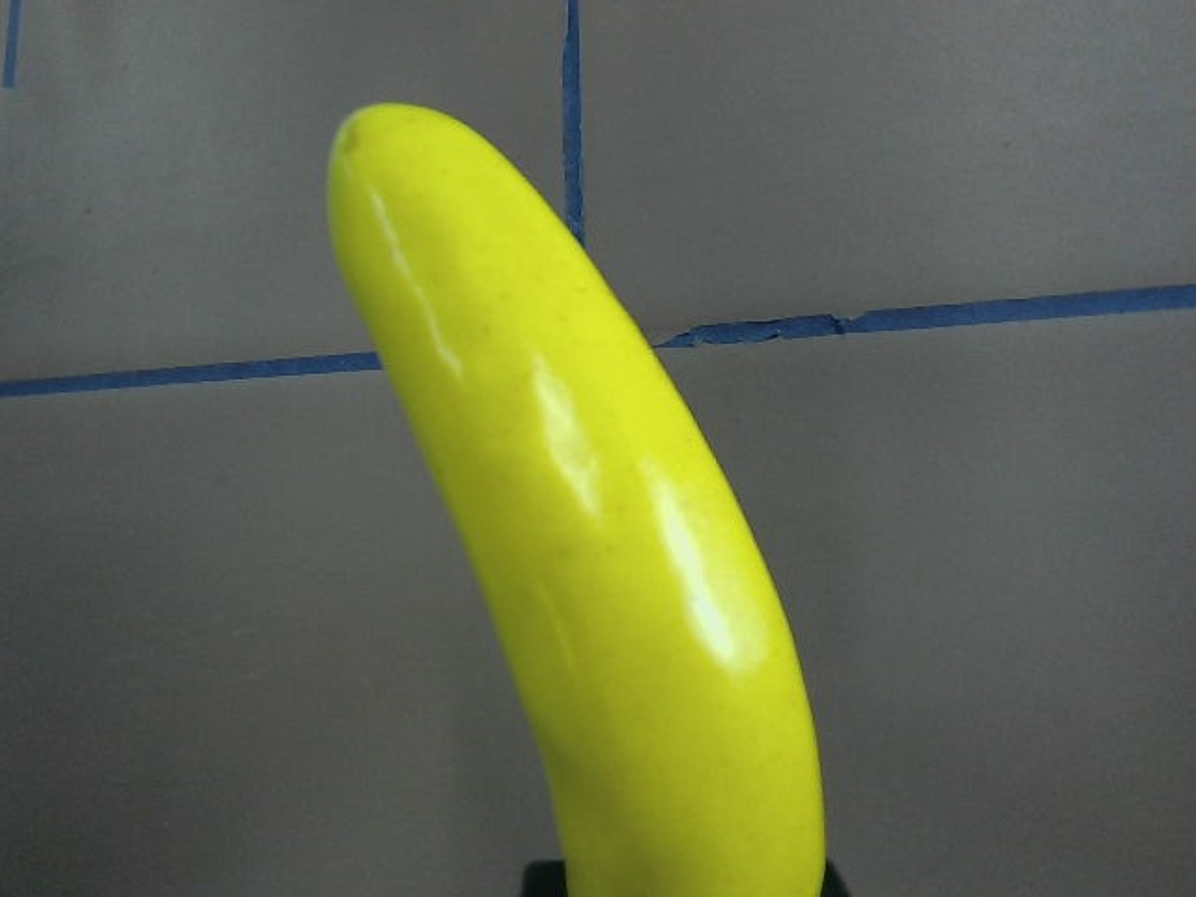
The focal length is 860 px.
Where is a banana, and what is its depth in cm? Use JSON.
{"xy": [638, 615], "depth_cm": 11.4}
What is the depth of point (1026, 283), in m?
0.374
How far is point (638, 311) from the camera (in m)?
0.425
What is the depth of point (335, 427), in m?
0.469
